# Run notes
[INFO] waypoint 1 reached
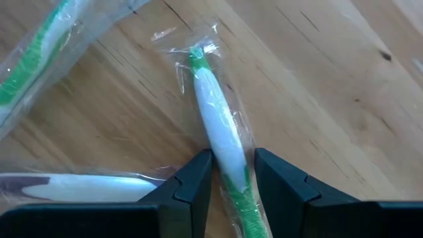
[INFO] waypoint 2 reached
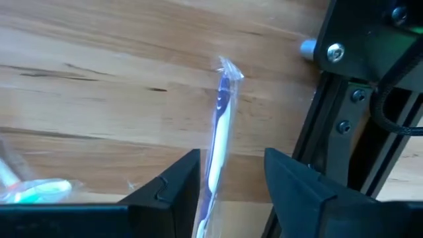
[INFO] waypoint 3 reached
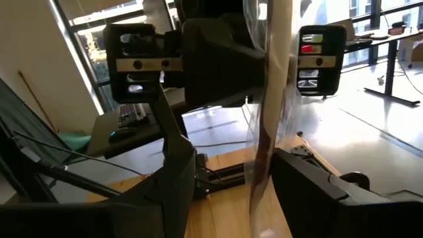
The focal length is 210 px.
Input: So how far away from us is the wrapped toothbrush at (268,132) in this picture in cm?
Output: I'd say 9.6 cm.
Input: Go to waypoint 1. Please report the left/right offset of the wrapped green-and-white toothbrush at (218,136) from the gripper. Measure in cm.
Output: 0.9 cm to the left, approximately.
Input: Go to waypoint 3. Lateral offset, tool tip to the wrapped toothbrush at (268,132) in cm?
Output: I'd say 1.3 cm to the right.
